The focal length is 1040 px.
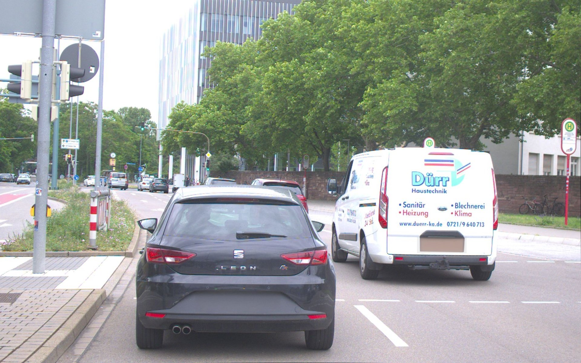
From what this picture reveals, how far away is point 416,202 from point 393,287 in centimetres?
151

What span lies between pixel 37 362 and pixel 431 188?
7.66 meters

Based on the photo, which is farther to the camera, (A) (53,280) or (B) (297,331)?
(A) (53,280)

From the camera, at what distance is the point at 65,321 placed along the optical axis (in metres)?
10.3

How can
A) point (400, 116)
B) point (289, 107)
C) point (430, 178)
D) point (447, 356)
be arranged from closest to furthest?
1. point (447, 356)
2. point (430, 178)
3. point (400, 116)
4. point (289, 107)

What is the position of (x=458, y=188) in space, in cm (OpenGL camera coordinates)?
(236, -15, -1440)

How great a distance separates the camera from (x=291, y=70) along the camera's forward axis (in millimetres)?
69089

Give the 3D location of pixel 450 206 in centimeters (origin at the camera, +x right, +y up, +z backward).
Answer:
(225, -39, -1437)

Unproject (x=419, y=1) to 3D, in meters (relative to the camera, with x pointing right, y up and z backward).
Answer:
(8.91, 11.89, -70.38)

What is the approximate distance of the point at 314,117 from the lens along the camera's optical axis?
224 ft

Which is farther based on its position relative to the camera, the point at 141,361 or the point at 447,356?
the point at 447,356

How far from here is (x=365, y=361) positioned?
353 inches

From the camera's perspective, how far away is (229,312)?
8027 millimetres

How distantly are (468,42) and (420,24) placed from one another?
6.00 m

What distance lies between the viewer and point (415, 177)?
14417 millimetres

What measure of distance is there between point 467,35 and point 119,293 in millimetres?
45252

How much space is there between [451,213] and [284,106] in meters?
60.4

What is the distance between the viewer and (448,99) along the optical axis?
204 feet

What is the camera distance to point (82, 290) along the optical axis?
548 inches

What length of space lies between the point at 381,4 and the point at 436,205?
48.9m

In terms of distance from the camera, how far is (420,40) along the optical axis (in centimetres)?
6153

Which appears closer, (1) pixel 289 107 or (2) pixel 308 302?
(2) pixel 308 302

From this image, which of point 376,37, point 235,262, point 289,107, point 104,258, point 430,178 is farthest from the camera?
point 289,107
